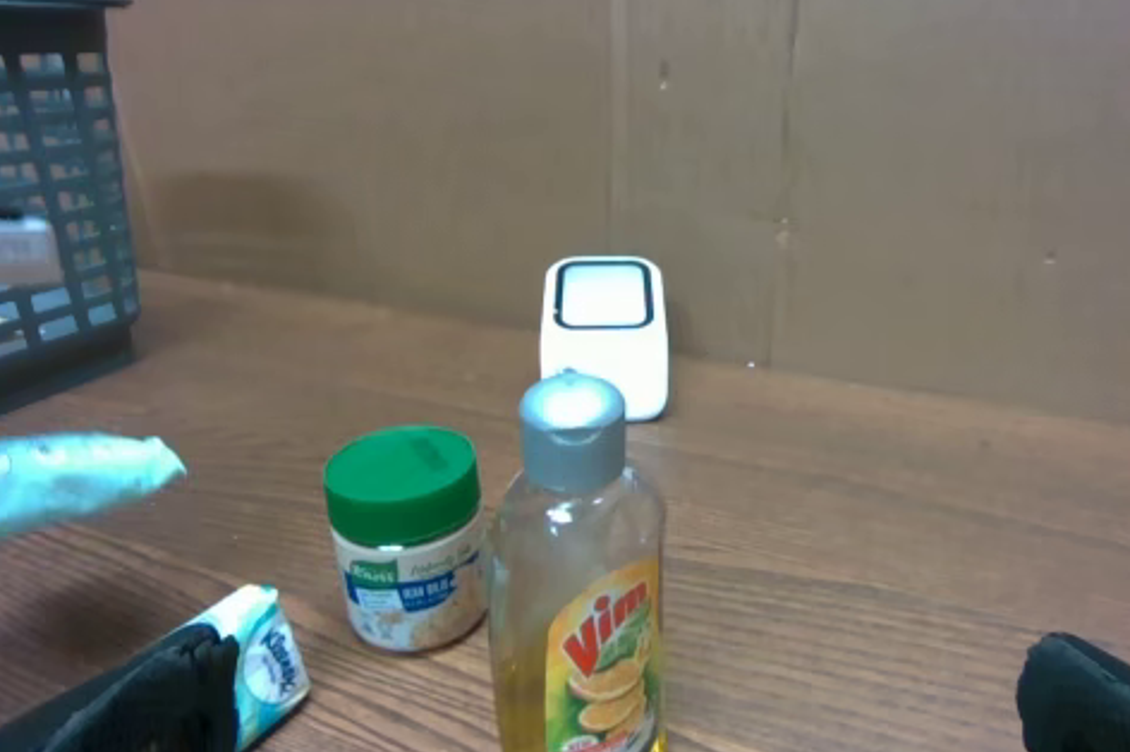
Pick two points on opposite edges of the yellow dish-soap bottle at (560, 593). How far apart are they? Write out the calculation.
Real span ≈ 5.3 cm
Edges: (489, 593), (659, 593)
Span in the image = 659 - 489 = 170 px
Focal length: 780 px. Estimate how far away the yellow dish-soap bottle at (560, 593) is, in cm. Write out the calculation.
Distance from the camera = focal length × real span / span in the image = 780 × 5.3 / 170 = 24.3 cm
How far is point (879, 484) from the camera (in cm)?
48.6
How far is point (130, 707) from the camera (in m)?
0.076
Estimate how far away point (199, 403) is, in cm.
58.4
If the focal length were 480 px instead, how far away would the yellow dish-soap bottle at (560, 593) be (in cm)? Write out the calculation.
Distance from the camera = focal length × real span / span in the image = 480 × 5.3 / 170 = 15.0 cm
